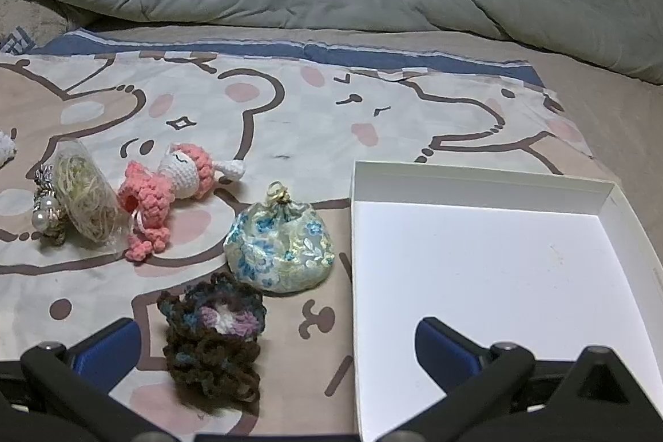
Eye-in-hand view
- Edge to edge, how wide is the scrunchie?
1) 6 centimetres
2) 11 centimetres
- 1
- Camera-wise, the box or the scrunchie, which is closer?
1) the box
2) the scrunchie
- 2
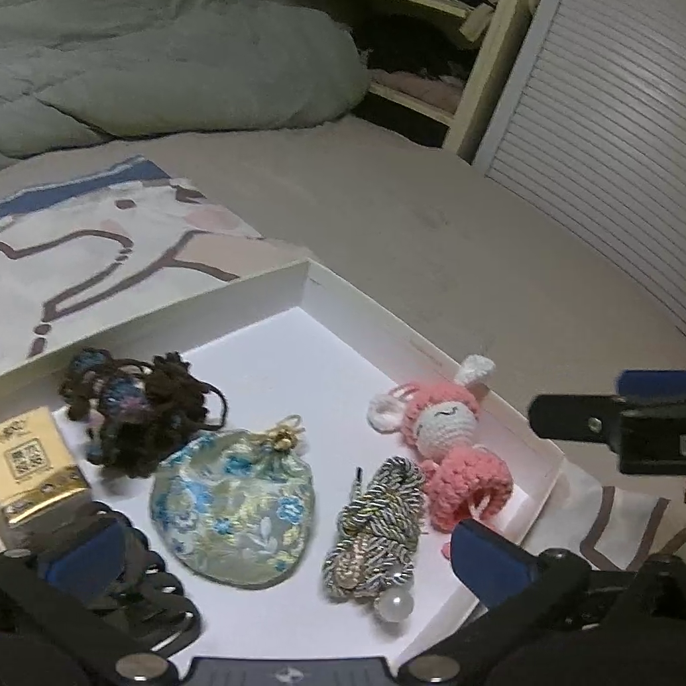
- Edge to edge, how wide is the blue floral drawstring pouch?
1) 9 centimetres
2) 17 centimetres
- 1
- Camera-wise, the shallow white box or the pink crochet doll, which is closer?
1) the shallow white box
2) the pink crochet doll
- 2
